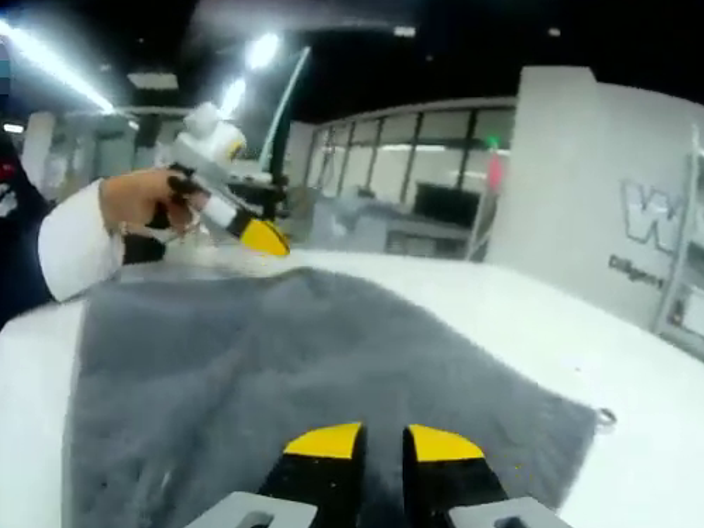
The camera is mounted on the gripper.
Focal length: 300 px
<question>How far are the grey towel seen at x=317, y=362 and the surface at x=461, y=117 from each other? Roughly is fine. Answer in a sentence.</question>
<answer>The estimated distance from the surface at x=461, y=117 to the grey towel seen at x=317, y=362 is 4.16 meters.</answer>
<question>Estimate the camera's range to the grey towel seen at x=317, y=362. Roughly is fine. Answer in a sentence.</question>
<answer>Measured from the camera, the grey towel seen at x=317, y=362 is 0.21 meters away.</answer>
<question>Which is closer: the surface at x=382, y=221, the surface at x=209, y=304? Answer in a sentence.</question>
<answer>Between the surface at x=382, y=221 and the surface at x=209, y=304, the one more in the foreground is the surface at x=209, y=304.</answer>
